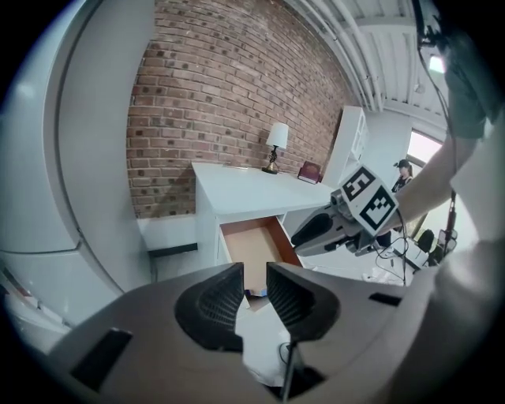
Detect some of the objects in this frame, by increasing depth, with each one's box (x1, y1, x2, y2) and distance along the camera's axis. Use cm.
1. white desk: [193, 163, 333, 267], 36.5 cm
2. table lamp: [262, 122, 289, 174], 77.6 cm
3. white bookshelf: [322, 106, 368, 189], 118.0 cm

